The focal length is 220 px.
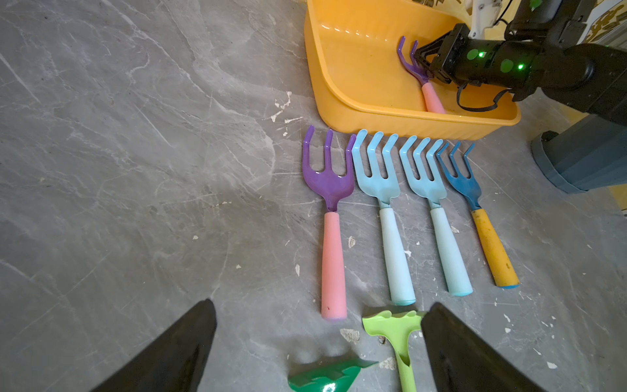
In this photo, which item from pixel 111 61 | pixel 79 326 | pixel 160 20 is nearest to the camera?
pixel 79 326

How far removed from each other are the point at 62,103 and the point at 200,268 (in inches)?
8.50

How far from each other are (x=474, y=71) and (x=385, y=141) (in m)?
0.148

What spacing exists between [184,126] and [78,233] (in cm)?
13.4

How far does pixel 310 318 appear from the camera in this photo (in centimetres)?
21.9

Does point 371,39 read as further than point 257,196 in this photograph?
Yes

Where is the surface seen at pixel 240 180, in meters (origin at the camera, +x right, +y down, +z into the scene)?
(-0.086, -0.010, 0.251)

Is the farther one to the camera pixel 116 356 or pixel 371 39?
pixel 371 39

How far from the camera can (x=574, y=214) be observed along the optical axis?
42.3 cm

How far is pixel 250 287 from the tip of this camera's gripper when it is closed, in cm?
14.0

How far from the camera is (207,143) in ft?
0.839

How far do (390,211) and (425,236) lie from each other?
0.069m

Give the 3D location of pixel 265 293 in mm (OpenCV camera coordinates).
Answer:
(-49, 96, 216)

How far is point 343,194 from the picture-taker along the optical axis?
0.899 feet

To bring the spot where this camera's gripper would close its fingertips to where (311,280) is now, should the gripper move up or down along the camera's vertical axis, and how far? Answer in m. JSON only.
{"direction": "down", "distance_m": 0.040}

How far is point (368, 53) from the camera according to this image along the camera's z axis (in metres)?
0.409

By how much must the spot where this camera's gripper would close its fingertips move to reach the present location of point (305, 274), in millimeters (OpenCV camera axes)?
(-10, 34, 138)

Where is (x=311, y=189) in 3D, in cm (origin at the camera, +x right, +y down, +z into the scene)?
(-0.4, -0.1, 27.3)

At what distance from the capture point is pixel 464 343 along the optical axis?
0.070 meters

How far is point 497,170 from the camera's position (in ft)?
1.322

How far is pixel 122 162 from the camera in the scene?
0.221m

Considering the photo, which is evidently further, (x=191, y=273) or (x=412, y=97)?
(x=412, y=97)

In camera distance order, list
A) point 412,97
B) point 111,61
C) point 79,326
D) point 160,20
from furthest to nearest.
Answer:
point 412,97
point 160,20
point 111,61
point 79,326

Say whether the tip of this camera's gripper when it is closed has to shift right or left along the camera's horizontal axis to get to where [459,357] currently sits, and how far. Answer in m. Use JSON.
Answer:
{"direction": "right", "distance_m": 0.048}

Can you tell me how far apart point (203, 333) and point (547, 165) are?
2.031 ft

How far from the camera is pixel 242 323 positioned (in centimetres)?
20.1

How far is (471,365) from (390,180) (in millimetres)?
258
